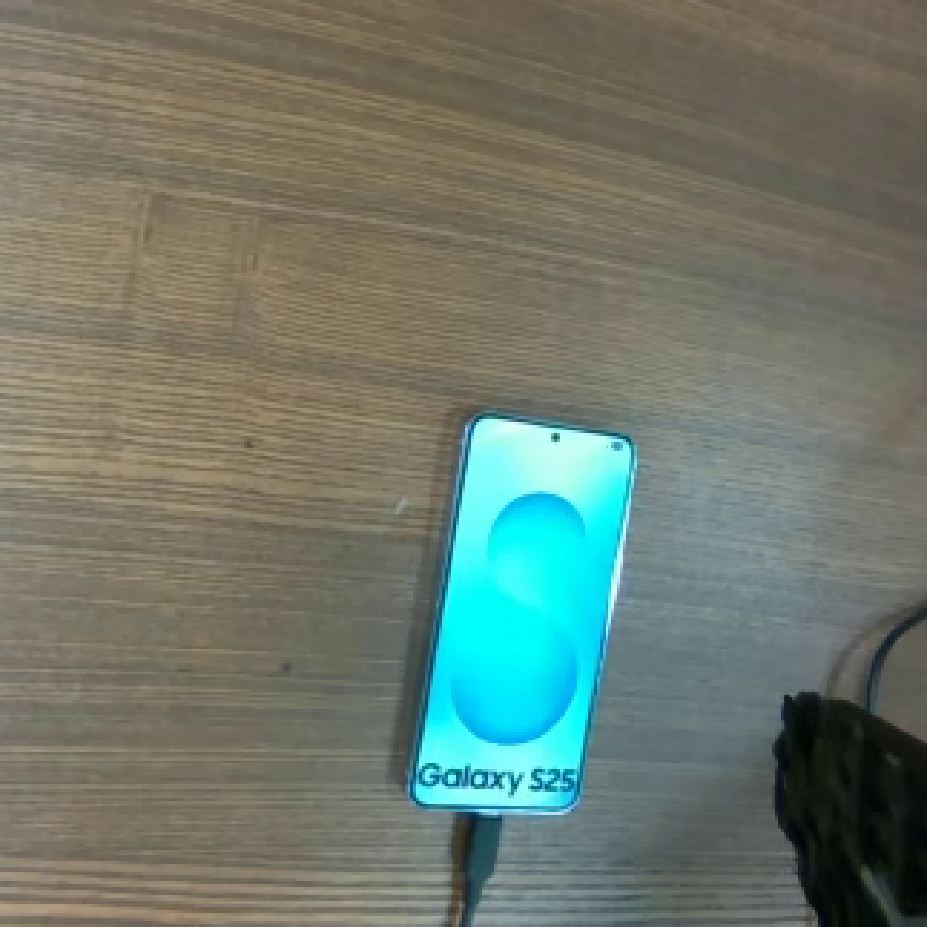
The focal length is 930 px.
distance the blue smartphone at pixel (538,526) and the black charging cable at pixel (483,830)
Approx. 4.6 inches
